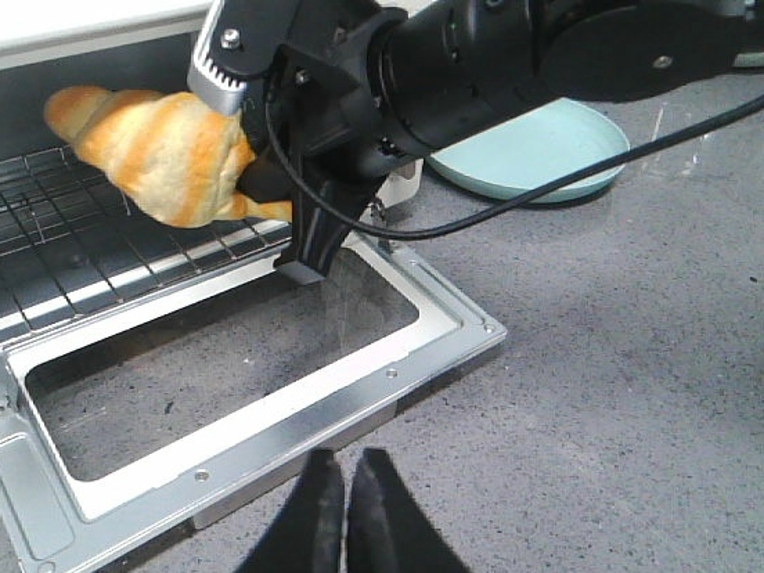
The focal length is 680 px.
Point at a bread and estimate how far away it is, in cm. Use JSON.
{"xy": [169, 151], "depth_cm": 35.9}
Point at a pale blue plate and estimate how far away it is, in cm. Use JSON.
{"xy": [562, 137], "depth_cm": 67.4}
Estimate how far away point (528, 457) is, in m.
0.391
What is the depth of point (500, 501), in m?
0.368
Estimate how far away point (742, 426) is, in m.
0.415
